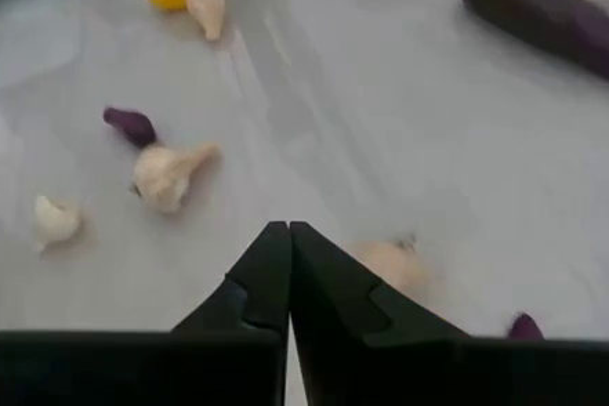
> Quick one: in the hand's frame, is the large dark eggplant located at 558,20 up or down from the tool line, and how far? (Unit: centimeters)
Up 3.9cm
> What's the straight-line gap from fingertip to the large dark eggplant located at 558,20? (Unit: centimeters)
Around 29.3cm
